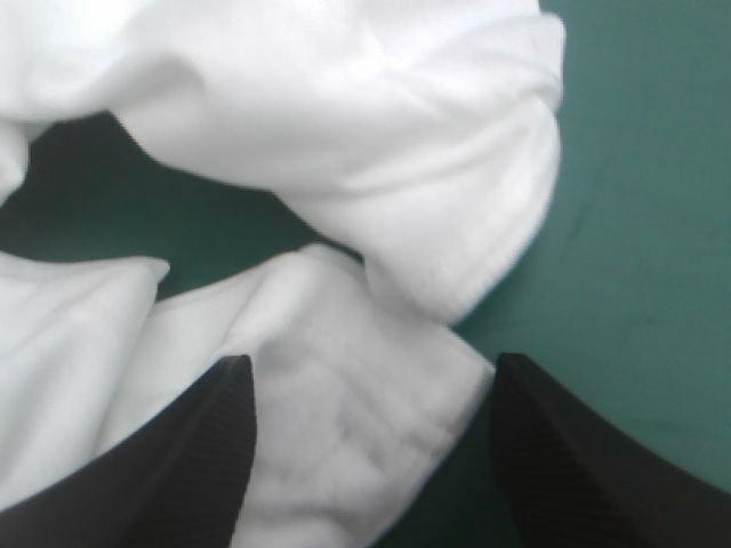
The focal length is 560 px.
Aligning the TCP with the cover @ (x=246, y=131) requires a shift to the left.
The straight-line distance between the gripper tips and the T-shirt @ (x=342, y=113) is 0.06m.
